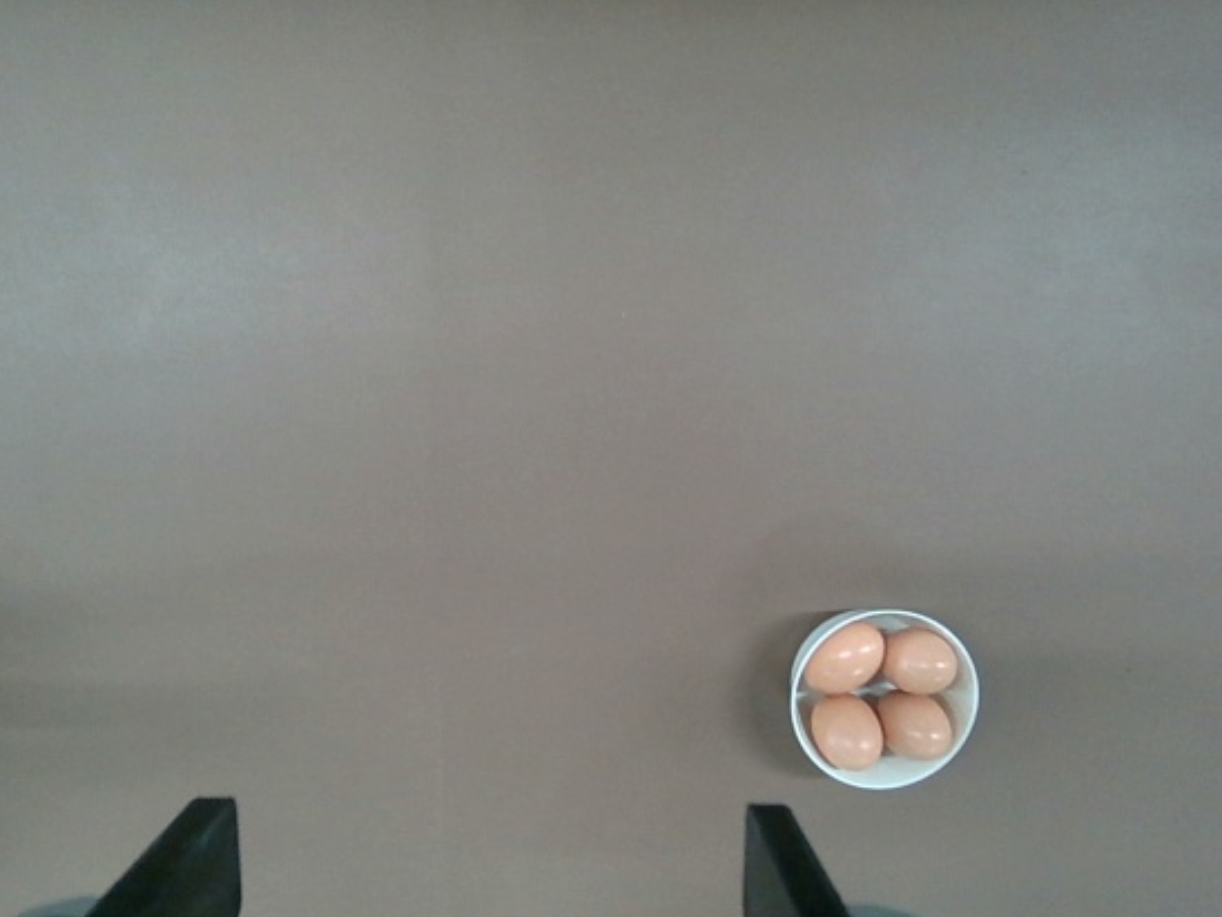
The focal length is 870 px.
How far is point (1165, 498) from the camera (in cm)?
56.6
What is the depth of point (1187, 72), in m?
0.528
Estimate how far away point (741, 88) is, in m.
0.533
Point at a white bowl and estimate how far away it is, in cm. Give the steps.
Position in the image: (895, 770)
Edges: (790, 699), (977, 699)
Apparent size = 977 − 790 = 187 px
Actual size ≈ 11.7 cm
Depth = focal length × actual size / apparent size = 870 × 11.7 / 187 = 54.4 cm
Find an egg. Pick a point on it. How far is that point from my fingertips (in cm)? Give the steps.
Where the fingertips would meet: pixel (499, 822), depth ≈ 16.4 cm
Egg: pixel (846, 661), depth ≈ 54.0 cm
Ahead = object depth − fingertip depth = 54.0 − 16.4 = 37.6 cm
Right of the fingertips ≈ 19.3 cm
Down from the fingertips ≈ 3.7 cm
Straight-line distance = √(ahead² + right² + down²) = √(37.6² + 19.3² + 3.7²) = 42.4 cm
